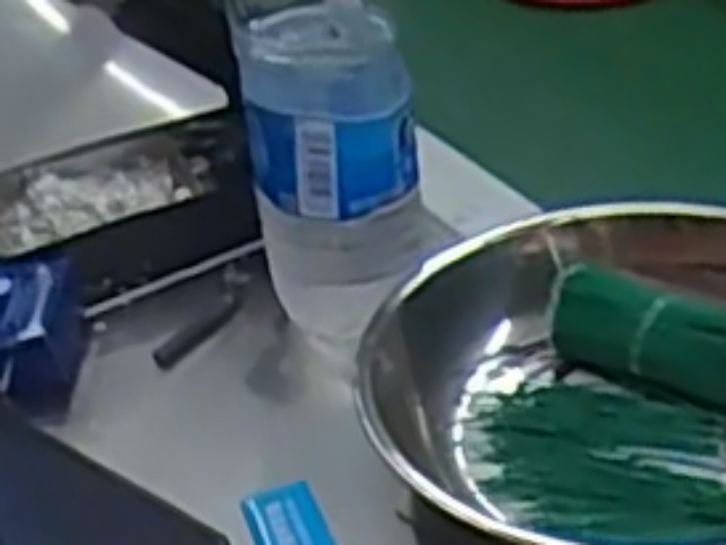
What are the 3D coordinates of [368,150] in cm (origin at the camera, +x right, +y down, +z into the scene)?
(0.2, -4.3, 52.2)

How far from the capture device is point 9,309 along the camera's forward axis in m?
0.589

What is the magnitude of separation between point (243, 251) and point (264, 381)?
6.1 centimetres

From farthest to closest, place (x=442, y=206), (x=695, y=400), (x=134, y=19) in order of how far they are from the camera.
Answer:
(x=442, y=206), (x=134, y=19), (x=695, y=400)

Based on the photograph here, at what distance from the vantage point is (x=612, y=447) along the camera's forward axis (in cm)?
50.3

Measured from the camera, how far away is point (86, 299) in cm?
62.7

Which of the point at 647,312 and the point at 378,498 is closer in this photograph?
the point at 647,312

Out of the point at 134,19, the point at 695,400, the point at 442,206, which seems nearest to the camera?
the point at 695,400

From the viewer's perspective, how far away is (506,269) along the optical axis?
562mm

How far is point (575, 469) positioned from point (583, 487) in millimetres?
11

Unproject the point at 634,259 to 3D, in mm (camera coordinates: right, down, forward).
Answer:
(99, -5, 545)

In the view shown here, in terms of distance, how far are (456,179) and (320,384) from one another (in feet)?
0.424

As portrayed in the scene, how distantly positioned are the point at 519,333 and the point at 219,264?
0.148 m

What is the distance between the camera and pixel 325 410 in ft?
1.991

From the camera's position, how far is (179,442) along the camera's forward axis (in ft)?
2.001

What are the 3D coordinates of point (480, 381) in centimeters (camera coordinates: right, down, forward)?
(4.4, 4.1, 55.4)

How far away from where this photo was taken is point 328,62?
53.7 cm

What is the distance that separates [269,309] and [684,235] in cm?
17.4

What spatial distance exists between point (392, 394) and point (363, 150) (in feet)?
0.317

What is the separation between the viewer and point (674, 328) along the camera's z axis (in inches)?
20.39

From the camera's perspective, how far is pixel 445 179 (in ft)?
2.205

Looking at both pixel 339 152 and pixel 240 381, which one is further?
pixel 240 381

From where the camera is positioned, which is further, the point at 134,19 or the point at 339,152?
the point at 134,19
